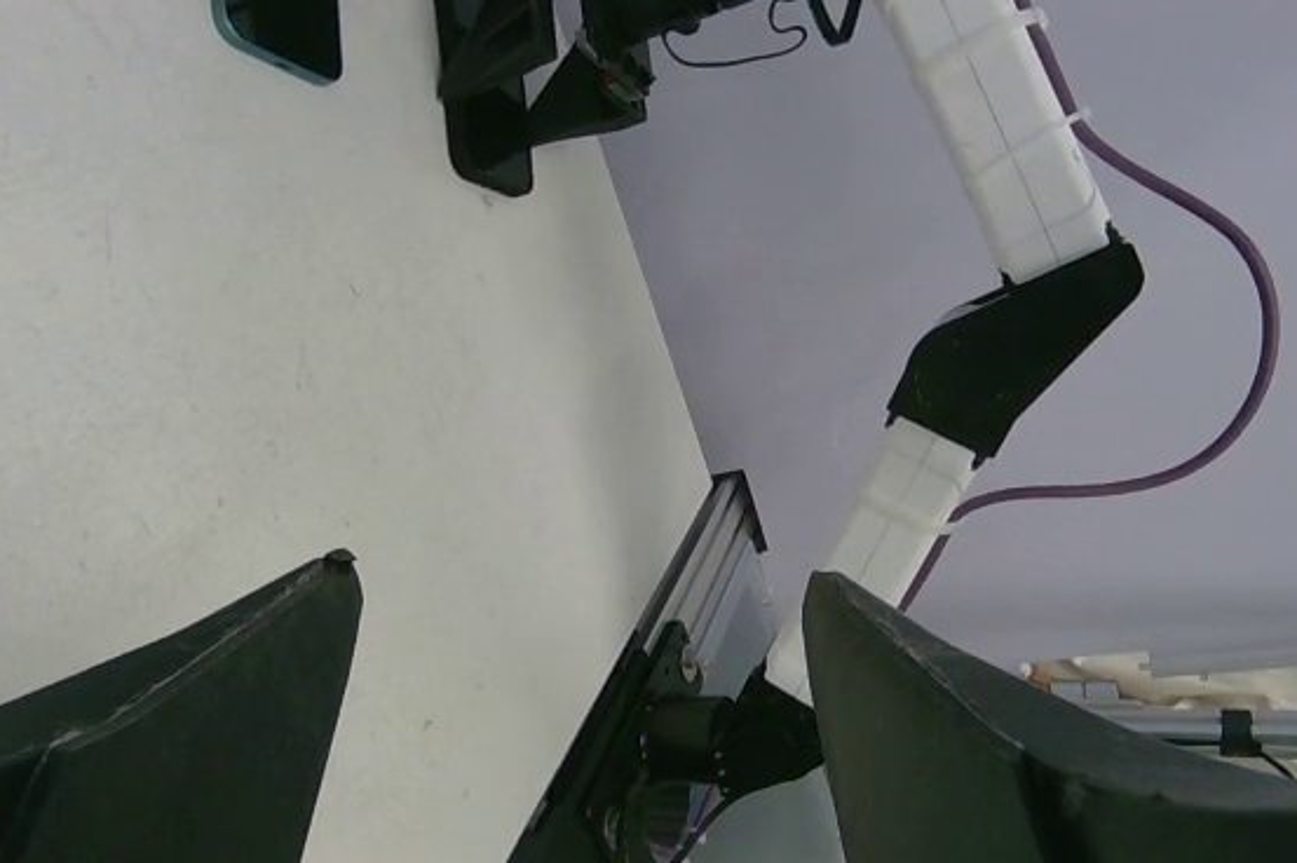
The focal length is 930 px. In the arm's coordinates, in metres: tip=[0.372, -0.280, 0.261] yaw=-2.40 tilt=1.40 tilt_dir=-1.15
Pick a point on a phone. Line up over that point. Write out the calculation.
Phone: pixel (275, 5)
Going straight down, the gripper lands: left of the picture
Error right in the picture ~ 0.088 m
Error up in the picture ~ 0.312 m
Picture right, in the arm's axes = (cos(yaw), sin(yaw)) = (cos(-2.40), sin(-2.40)) = (-0.737, -0.675)
Picture up, in the arm's axes = (-sin(yaw), cos(yaw)) = (0.675, -0.737)
Move = error right * picture right + error up * picture up = 0.088 * (-0.737, -0.675) + 0.312 * (0.675, -0.737) = (0.146, -0.289) m
New position = tip + move = (0.372, -0.280) + (0.146, -0.289) = (0.518, -0.569) m
Distance to move = sqrt(0.146**2 + (-0.289)**2) = 0.324 m
Lined up already (within 0.02 m)? 0.324 >= 0.02, so no
